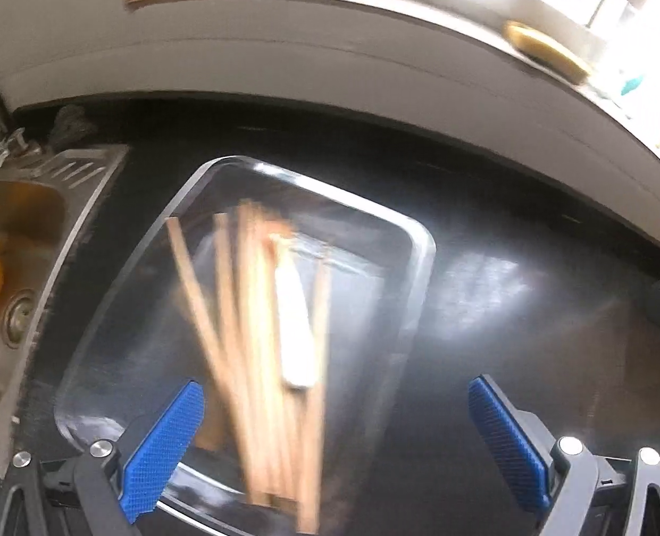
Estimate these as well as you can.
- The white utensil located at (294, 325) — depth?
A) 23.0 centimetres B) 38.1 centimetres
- A)
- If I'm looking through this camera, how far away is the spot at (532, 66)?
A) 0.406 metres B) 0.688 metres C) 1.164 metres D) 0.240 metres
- D)
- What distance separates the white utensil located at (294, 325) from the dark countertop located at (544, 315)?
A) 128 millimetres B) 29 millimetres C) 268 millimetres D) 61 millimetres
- C)
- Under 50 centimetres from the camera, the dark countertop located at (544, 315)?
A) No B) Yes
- B)
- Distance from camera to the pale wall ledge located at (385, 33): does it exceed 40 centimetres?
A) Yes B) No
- B)
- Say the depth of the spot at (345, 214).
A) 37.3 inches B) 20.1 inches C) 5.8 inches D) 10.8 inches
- D)
